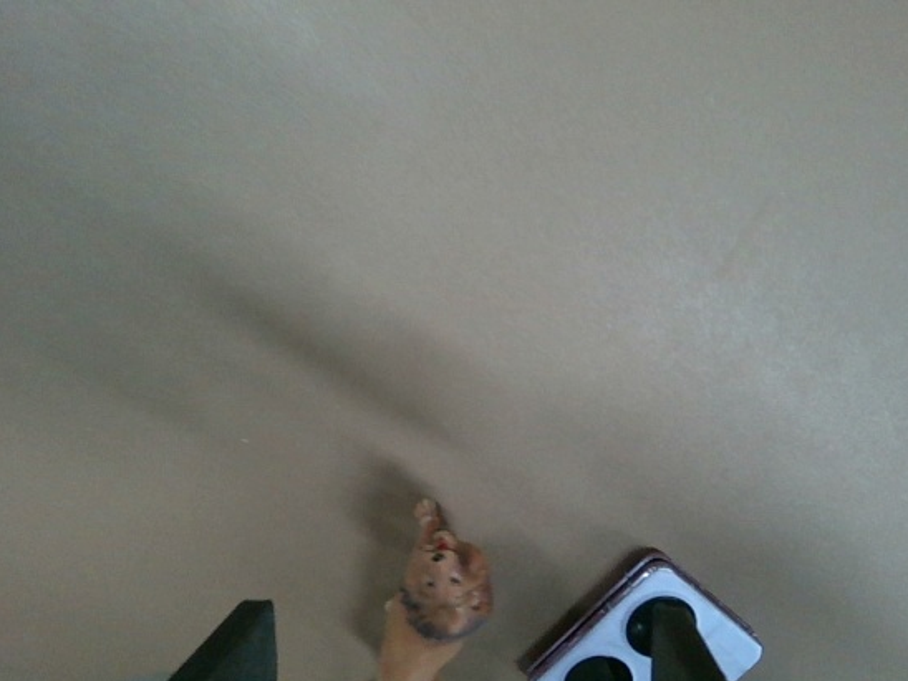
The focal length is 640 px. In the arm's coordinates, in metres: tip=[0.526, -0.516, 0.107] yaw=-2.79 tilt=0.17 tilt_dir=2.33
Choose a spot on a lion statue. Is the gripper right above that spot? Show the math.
Lion statue: at (431, 622)
Going straight down, the gripper lands at: (464, 550)
Error right in the image ~ -0.012 m
Error up in the image ~ -0.023 m
Image right, in the arm's axes = (cos(yaw), sin(yaw)) = (cos(-2.79), sin(-2.79)) = (-0.939, -0.344)
Image up, in the arm's axes = (-sin(yaw), cos(yaw)) = (0.344, -0.939)
Move = error right * image right + error up * image up = -0.012 * (-0.939, -0.344) + (-0.023) * (0.344, -0.939) = (0.003, 0.026) m
New position = tip + move = (0.526, -0.516) + (0.003, 0.026) = (0.529, -0.490) m
Distance to move = sqrt(0.003**2 + 0.026**2) = 0.026 m
Lined up (within 0.02 m)? 0.026 >= 0.02, so no
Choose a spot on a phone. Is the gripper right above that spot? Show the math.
Phone: at (608, 676)
Going straight down, the gripper lands at: (464, 550)
Error right in the image ~ 0.060 m
Error up in the image ~ -0.083 m
Image right, in the arm's axes = (cos(yaw), sin(yaw)) = (cos(-2.79), sin(-2.79)) = (-0.939, -0.344)
Image up, in the arm's axes = (-sin(yaw), cos(yaw)) = (0.344, -0.939)
Move = error right * image right + error up * image up = 0.060 * (-0.939, -0.344) + (-0.083) * (0.344, -0.939) = (-0.085, 0.057) m
New position = tip + move = (0.526, -0.516) + (-0.085, 0.057) = (0.441, -0.459) m
Distance to move = sqrt((-0.085)**2 + 0.057**2) = 0.102 m
Lined up (within 0.02 m)? 0.102 >= 0.02, so no
